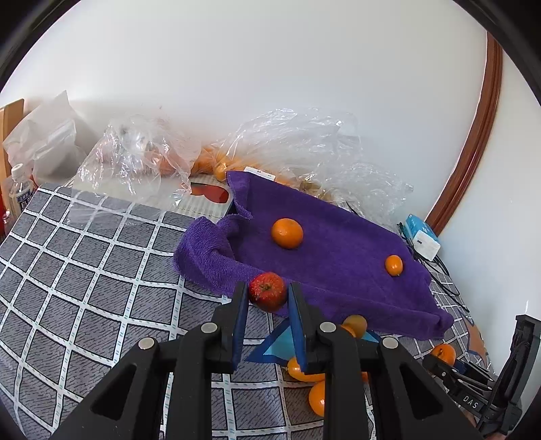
the small red apple range from camera: 10.8 cm.
the small red apple breadth: 2.2 cm.
distance the small red apple seen at [267, 291] to the purple towel seen at [338, 257]: 20.5 cm.
